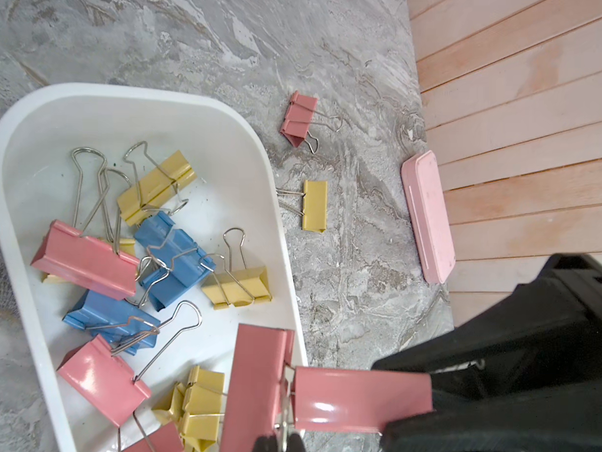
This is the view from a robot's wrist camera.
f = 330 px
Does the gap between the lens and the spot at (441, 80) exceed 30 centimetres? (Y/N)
Y
